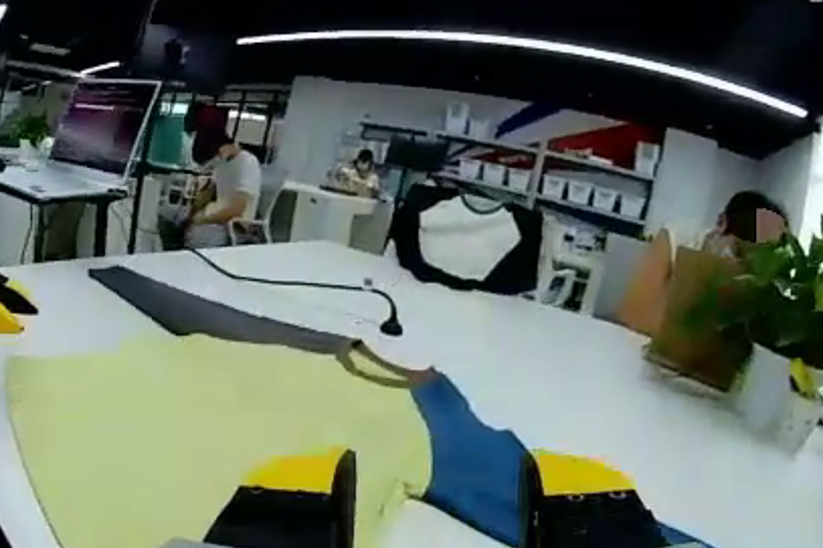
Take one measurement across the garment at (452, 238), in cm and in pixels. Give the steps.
Real size ~ 47.2 cm
Opposite edges: (391, 225), (539, 258)
Size in the image = sqrt((539 - 391)**2 + (258 - 225)**2) = 152 px
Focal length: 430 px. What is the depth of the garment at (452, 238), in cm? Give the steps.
Distance from the camera = focal length * real size / size in the image = 430 * 47.2 / 152 = 133.5 cm
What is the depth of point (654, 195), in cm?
459.1
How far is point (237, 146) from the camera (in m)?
2.29
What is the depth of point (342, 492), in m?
0.08
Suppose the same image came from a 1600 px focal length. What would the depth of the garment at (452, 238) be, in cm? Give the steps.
Distance from the camera = focal length * real size / size in the image = 1600 * 47.2 / 152 = 496.8 cm
